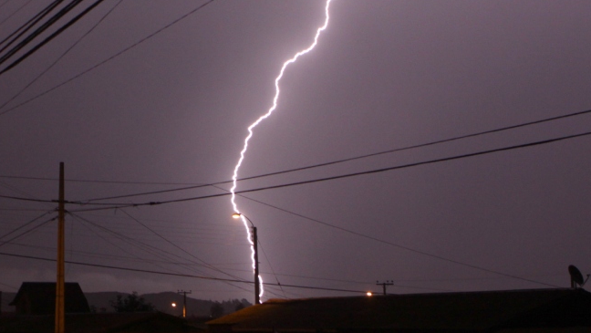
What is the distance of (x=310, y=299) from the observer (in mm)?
41741

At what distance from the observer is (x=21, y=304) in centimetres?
7381

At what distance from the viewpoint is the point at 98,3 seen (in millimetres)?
10762

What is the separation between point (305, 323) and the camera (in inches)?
1315

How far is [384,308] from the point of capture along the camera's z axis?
32.9 metres

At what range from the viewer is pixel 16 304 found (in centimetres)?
7476

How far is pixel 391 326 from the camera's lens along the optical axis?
2835cm

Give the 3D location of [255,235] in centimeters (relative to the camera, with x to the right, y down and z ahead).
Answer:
(-187, 325, 3781)

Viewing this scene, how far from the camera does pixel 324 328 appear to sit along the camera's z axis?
31.0m

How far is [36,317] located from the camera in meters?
52.6
